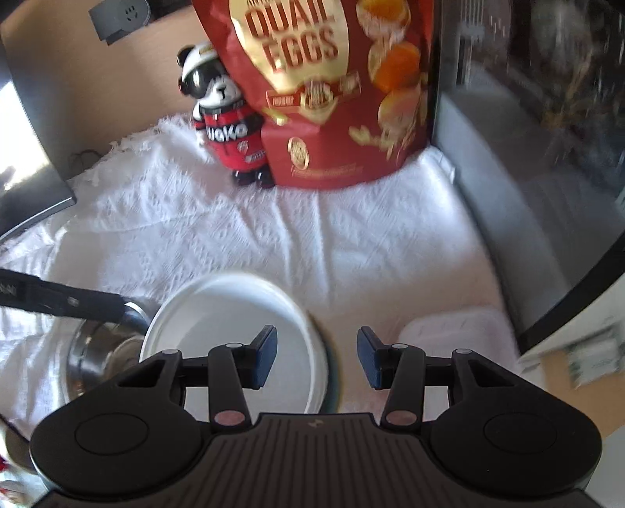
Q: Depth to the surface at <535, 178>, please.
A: Looks like 21.8 centimetres.
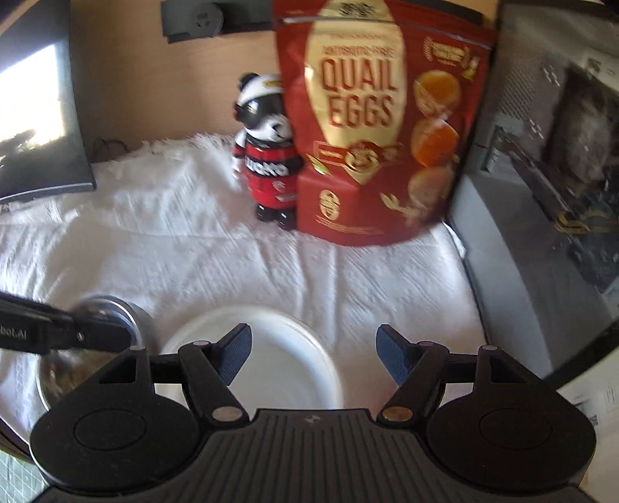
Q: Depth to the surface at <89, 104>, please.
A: Looks like 41.1 centimetres.
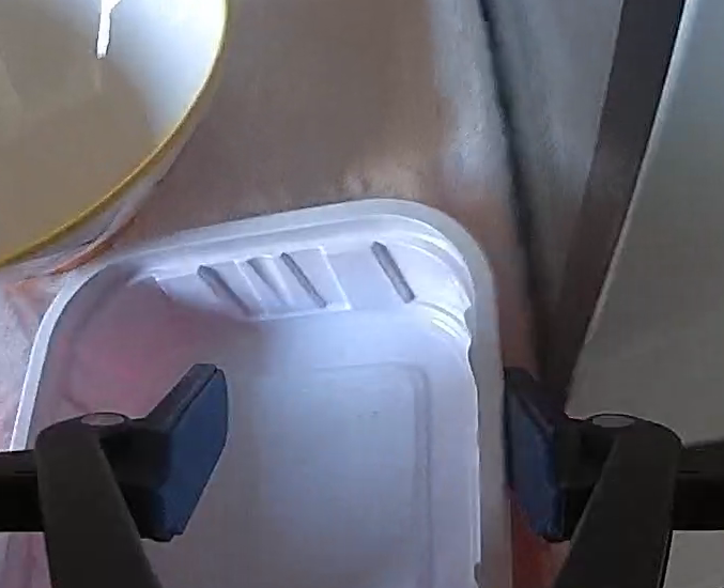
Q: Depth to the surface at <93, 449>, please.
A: Looks like 8.6 centimetres.
